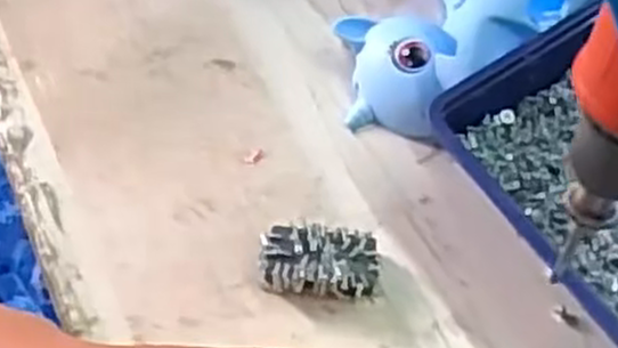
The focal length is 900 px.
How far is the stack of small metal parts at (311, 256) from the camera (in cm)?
41.2
